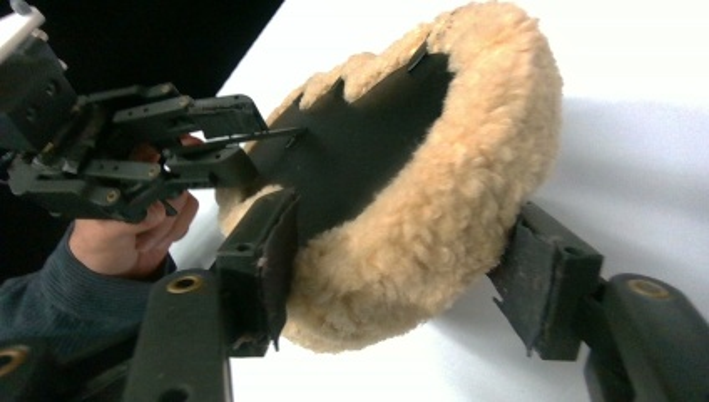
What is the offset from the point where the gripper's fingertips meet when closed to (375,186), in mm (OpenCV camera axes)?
(-2, -11, 7)

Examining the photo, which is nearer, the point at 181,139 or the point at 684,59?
the point at 684,59

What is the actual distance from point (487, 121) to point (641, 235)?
0.093 metres

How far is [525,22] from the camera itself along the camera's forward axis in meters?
0.107

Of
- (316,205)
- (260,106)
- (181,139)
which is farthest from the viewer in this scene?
(260,106)

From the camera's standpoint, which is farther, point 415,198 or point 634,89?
point 634,89

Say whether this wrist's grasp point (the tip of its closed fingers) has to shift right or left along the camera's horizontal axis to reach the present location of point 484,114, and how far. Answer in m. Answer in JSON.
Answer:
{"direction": "right", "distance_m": 0.027}

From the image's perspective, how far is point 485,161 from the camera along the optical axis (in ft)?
0.310

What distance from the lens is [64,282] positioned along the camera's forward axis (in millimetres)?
257

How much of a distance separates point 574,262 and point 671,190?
0.113 m

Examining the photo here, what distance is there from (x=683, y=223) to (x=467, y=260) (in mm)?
98

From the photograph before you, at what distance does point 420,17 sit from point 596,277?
293 mm

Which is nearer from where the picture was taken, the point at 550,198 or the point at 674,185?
the point at 674,185

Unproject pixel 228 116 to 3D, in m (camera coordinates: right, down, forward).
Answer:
(-0.070, -0.047, 0.202)

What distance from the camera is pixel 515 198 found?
91 millimetres

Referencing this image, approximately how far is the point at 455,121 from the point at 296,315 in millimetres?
73

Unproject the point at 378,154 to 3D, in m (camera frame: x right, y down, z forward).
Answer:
(0.009, -0.016, 0.129)

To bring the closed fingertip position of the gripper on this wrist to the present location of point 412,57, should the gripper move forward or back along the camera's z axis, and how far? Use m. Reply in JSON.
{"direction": "forward", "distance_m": 0.031}

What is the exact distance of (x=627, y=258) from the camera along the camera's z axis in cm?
13.8

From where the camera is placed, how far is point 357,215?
0.116 metres

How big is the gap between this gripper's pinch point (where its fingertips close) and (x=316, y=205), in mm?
35

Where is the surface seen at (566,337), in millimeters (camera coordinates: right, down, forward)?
(42, 27, 71)

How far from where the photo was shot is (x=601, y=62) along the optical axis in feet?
0.606

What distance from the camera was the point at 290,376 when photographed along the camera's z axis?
0.209m

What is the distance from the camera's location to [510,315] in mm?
85

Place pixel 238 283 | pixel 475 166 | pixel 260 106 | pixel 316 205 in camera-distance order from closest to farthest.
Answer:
pixel 238 283
pixel 475 166
pixel 316 205
pixel 260 106

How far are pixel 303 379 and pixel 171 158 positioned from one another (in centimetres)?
13.9
